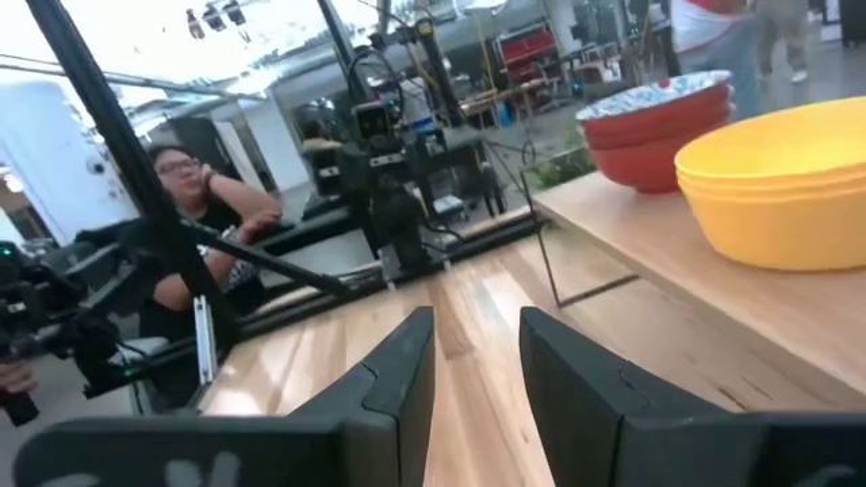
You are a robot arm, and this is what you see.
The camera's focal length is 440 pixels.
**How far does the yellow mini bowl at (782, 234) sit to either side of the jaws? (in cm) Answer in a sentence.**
The lateral move that lines the hand up with the yellow mini bowl at (782, 234) is 15.8cm to the right.

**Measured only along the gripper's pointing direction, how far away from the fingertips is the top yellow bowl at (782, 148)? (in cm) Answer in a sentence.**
The approach depth from the fingertips to the top yellow bowl at (782, 148) is about 18.2cm.

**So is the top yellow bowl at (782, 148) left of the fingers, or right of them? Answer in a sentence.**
From the hand's current position, the top yellow bowl at (782, 148) is to the right.

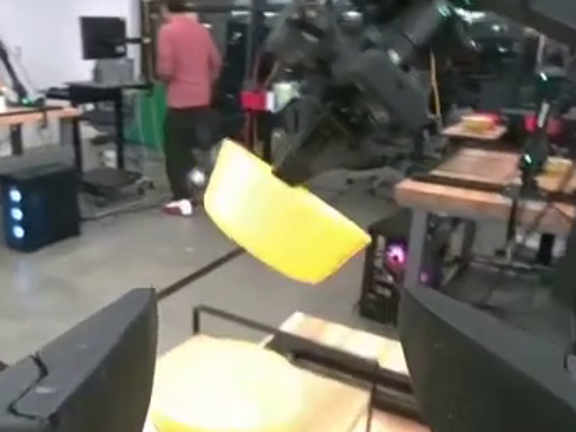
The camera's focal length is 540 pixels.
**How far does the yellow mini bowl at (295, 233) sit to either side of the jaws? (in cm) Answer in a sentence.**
The lateral move that lines the hand up with the yellow mini bowl at (295, 233) is 2.8cm to the right.

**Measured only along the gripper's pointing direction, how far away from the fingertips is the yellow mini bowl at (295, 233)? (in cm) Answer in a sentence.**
The approach depth from the fingertips to the yellow mini bowl at (295, 233) is about 23.0cm.

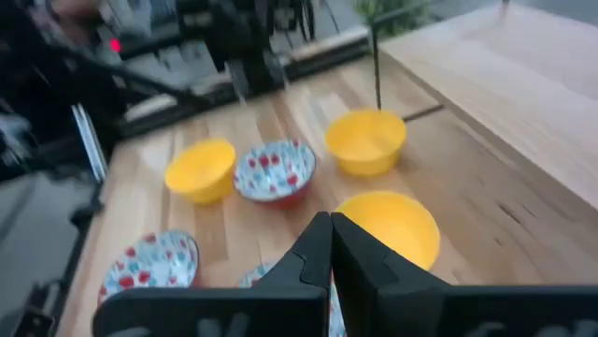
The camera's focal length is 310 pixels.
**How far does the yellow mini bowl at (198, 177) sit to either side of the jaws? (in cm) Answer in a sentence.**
The lateral move that lines the hand up with the yellow mini bowl at (198, 177) is 18.1cm to the left.

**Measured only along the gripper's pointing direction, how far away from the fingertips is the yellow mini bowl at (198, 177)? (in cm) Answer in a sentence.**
The approach depth from the fingertips to the yellow mini bowl at (198, 177) is about 37.9cm.

